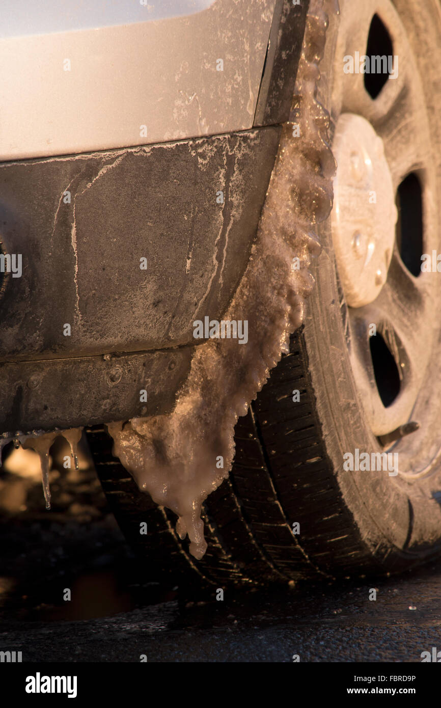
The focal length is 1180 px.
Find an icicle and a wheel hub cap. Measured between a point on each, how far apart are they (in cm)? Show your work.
Icicle: at (44, 457), depth ~ 92.6 cm
Wheel hub cap: at (361, 210), depth ~ 103.9 cm
Offset in the image plane ~ 33.6 cm
Depth offset = 103.9 - 92.6 = 11.3 cm
Distance = sqrt(offset in the image plane**2 + depth offset**2) = sqrt(33.6**2 + 11.3**2) = 35.4 cm
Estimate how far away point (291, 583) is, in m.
1.090
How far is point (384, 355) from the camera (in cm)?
125.9
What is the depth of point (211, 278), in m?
0.864
